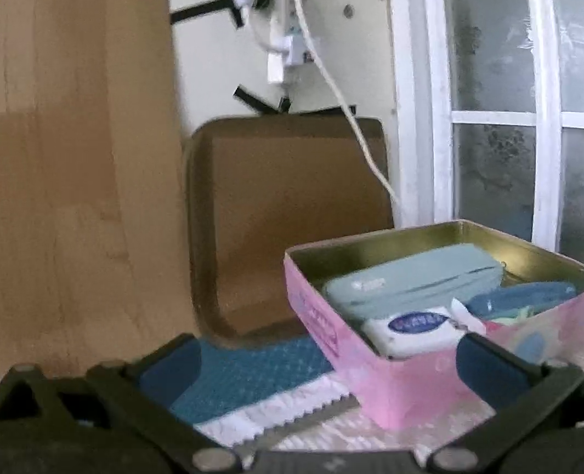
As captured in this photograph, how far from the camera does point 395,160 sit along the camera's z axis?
0.709 metres

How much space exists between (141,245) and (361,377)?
313 millimetres

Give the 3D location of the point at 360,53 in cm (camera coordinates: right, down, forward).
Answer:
(11.0, -30.8, 63.1)

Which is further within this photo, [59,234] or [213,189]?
[213,189]

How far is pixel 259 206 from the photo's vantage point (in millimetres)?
545

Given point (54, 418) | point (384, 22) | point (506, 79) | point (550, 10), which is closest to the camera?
point (54, 418)

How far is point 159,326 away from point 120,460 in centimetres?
48.5

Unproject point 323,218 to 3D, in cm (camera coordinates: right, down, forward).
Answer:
(4.6, -2.8, 60.5)

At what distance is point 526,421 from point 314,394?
310 mm

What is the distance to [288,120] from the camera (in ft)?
1.828

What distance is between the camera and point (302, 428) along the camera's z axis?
1.009 feet

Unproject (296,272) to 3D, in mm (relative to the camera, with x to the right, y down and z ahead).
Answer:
(5, 40, 468)

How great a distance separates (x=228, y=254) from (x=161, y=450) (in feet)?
1.562

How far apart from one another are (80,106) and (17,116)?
0.260ft

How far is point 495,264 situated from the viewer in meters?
0.442

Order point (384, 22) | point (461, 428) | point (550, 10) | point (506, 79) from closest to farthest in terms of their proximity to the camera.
point (461, 428) < point (550, 10) < point (506, 79) < point (384, 22)

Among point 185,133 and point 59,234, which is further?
point 185,133

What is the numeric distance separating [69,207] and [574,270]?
587 millimetres

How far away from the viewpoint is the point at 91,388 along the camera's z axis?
82 mm

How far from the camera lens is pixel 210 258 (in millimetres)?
525

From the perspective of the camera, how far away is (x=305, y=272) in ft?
1.804

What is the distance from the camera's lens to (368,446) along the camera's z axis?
27.6 centimetres

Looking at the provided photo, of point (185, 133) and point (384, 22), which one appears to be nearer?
point (185, 133)
